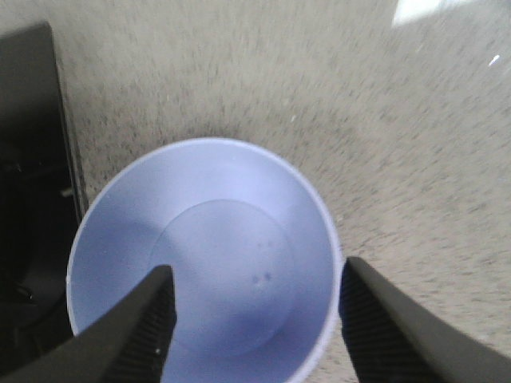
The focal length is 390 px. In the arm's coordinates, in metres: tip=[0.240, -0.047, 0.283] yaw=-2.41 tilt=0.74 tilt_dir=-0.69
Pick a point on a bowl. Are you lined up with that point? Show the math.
Bowl: at (207, 223)
Spot straight below the gripper: (291, 312)
Error right in the image ≈ -0.058 m
Error up in the image ≈ 0.063 m
Image right, in the arm's axes = (cos(yaw), sin(yaw)) = (cos(-2.41), sin(-2.41)) = (-0.744, -0.668)
Image up, in the arm's axes = (-sin(yaw), cos(yaw)) = (0.668, -0.744)
Move = error right × image right + error up × image up = -0.058 × (-0.744, -0.668) + 0.063 × (0.668, -0.744) = (0.085, -0.008) m
New position = tip + move = (0.240, -0.047) + (0.085, -0.008) = (0.325, -0.055) m
Distance to move = √(0.085² + (-0.008)²) = 0.085 m
Lined up (within 0.02 m)? 0.085 ≥ 0.02, so no
